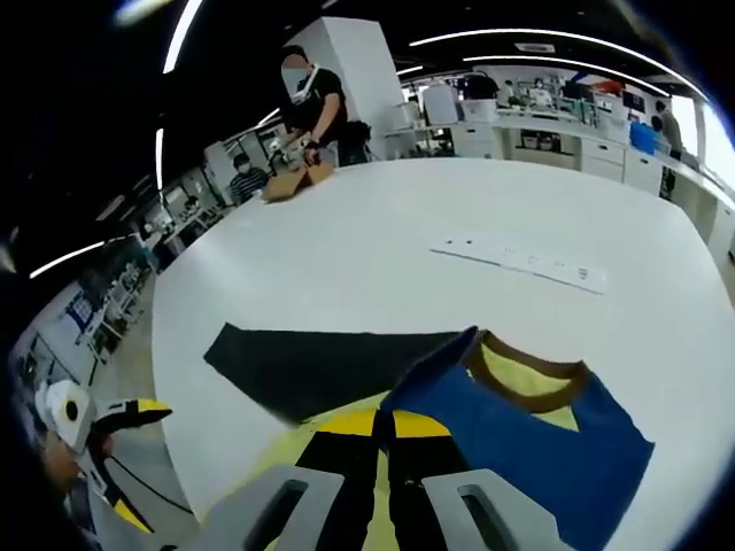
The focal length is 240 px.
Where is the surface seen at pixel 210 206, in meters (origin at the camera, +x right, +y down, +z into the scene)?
(-3.598, -1.927, 4.049)

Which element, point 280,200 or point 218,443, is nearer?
point 218,443

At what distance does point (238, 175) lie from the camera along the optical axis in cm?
211.2

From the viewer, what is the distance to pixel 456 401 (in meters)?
0.199

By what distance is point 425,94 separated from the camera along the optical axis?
1.621 metres

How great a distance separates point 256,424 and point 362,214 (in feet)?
1.691

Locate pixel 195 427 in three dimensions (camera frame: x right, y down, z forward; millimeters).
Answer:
(-290, 209, 262)

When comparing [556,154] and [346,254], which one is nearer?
[346,254]

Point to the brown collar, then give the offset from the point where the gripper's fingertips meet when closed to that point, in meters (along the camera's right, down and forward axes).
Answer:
[534, 373], offset (0.146, 0.023, 0.073)

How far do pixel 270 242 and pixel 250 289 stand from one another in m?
0.221

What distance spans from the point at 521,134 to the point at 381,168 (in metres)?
3.939

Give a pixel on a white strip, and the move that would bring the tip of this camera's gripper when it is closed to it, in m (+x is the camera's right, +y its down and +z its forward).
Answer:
[523, 258], offset (0.209, -0.112, 0.195)

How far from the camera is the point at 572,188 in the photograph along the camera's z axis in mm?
429

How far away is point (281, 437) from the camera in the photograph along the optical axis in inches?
9.13

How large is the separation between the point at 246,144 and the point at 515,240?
19.450 ft

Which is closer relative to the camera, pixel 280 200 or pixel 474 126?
pixel 280 200

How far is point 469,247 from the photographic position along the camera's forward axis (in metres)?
0.376

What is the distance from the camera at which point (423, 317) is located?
0.999 feet

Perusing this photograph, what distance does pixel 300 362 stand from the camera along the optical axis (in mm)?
306
